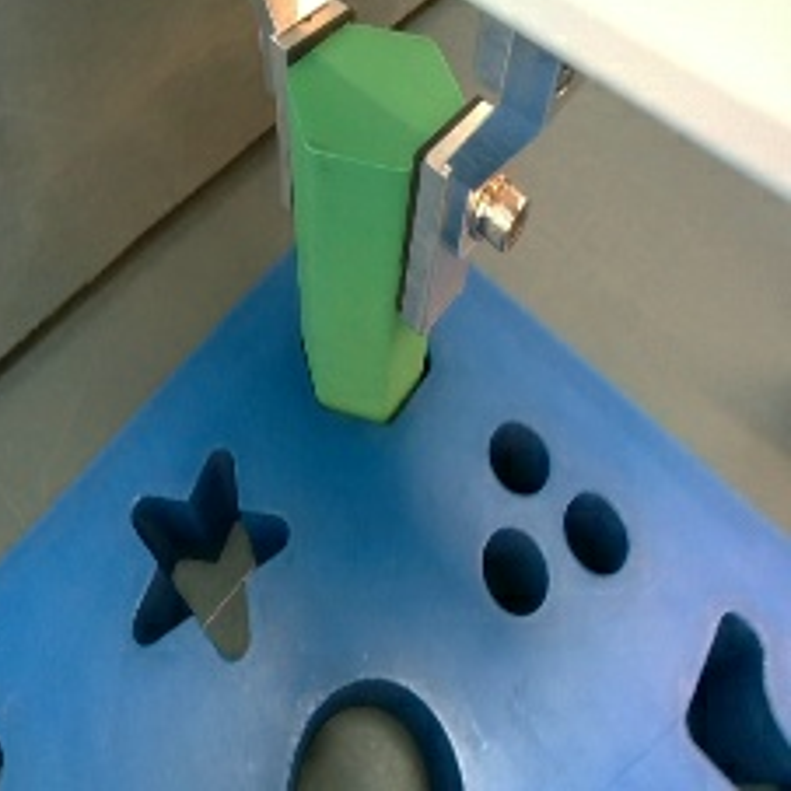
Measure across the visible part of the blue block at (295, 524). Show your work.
Real span ~ 21.6 cm
Edges: (40, 524), (768, 524)
Span in pixels = 768 - 40 = 728 px
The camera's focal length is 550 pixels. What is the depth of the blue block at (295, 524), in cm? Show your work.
Distance = focal length * real span / span in pixels = 550 * 21.6 / 728 = 16.3 cm
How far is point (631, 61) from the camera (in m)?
0.07
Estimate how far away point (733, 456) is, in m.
0.23
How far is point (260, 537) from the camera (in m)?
0.17
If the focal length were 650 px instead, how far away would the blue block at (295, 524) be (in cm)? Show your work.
Distance = focal length * real span / span in pixels = 650 * 21.6 / 728 = 19.3 cm
